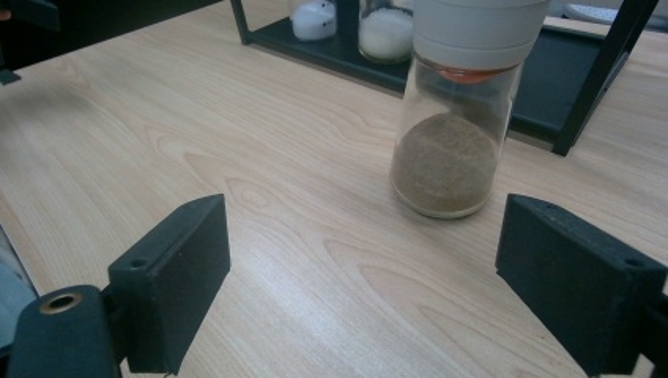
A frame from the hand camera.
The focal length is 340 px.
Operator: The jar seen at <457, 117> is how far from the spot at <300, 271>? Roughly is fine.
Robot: About 14 centimetres.
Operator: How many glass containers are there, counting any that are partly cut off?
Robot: There are three.
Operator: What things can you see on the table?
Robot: Glass jars of powder and white contents, a black rack
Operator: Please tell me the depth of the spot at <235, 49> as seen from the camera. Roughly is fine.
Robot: Around 47 centimetres.
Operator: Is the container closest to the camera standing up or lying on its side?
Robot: It is standing upright.
